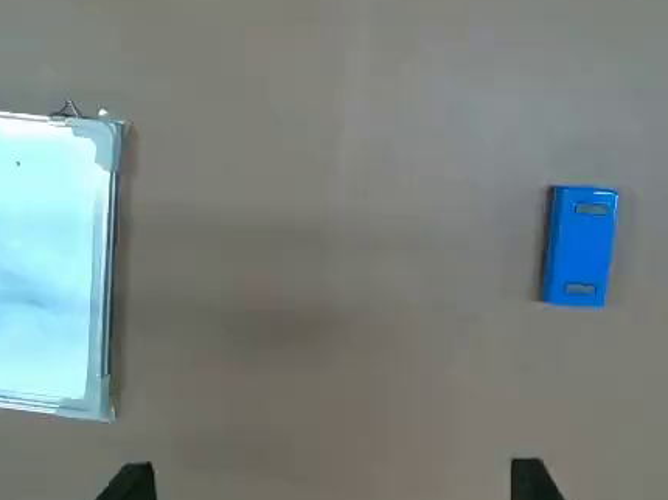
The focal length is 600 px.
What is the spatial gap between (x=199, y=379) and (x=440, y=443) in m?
0.25

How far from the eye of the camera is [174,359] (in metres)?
0.61

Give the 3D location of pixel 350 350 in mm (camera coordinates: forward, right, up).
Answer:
(592, 17, -99)

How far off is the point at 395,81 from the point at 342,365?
0.911 feet

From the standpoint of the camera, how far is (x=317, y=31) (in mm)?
557

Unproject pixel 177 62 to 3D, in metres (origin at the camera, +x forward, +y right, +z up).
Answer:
(0.573, -0.146, 0.176)

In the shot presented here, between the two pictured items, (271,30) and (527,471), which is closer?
(527,471)

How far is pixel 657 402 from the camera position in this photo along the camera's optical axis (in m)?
0.57

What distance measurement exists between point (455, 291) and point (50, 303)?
39.7 cm

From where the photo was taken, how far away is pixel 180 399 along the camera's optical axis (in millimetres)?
617

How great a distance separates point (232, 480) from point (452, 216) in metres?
0.35

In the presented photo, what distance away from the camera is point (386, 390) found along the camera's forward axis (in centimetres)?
59.4

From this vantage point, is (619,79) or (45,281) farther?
(45,281)

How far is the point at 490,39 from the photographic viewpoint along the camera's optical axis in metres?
0.54

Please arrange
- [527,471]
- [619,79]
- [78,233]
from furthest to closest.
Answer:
[78,233]
[619,79]
[527,471]

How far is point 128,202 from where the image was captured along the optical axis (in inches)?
23.45

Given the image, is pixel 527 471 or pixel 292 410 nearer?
pixel 527 471

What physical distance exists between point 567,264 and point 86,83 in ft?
1.57

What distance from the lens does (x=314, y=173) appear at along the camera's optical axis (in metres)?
0.57

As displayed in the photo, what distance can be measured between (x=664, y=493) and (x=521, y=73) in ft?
1.44

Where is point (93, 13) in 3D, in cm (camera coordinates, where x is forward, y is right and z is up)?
(57.5, -22.4, 22.2)

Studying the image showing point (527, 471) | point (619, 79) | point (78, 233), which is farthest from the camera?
point (78, 233)

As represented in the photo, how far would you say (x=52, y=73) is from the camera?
1.925ft
